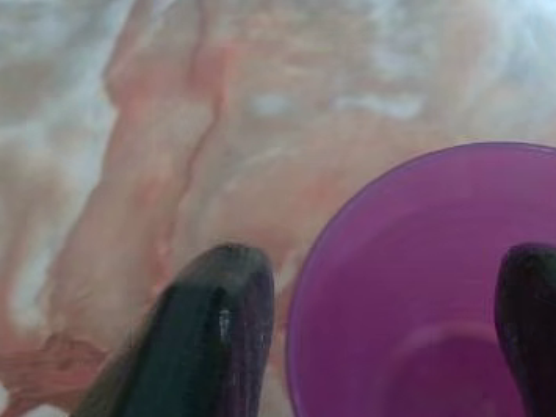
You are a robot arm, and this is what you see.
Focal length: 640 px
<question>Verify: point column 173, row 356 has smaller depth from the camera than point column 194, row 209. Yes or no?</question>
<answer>Yes</answer>
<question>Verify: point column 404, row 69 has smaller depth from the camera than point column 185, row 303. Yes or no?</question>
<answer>No</answer>
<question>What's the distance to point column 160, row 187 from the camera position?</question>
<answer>Looking through the camera, point column 160, row 187 is about 23.0cm away.</answer>
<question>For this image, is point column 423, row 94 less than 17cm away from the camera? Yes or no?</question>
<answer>No</answer>
